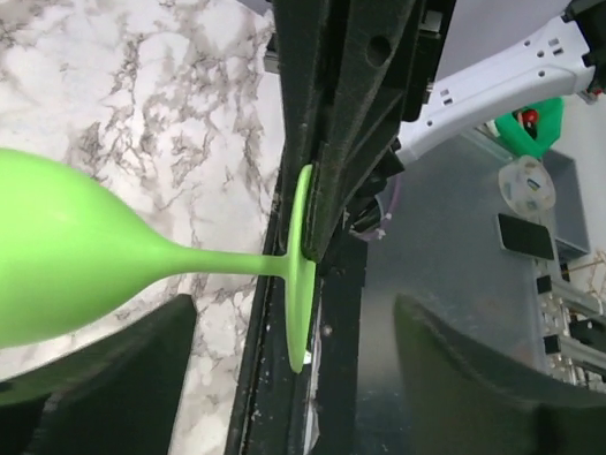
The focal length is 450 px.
Question: how much deeper in the frame is point (98, 71) than point (562, 75)
(in centimetres) Use a full sentence.
Answer: From the viewpoint, point (98, 71) is farther than point (562, 75) by approximately 9 centimeters.

Question: Compute the norm of the vector from point (245, 321) to point (90, 84). (in centimetres) Use a full sentence.
Answer: The distance separating point (245, 321) and point (90, 84) is roughly 30 centimeters.

Question: How far away from the viewer does point (51, 115) sit in centimetres? Use a full sentence.
Answer: From the look of it, point (51, 115) is 45 centimeters from the camera.

Question: How much distance separates the camera from point (90, 84) in centimetres? Use a full sentence.
Answer: In camera coordinates, point (90, 84) has a depth of 49 centimeters.

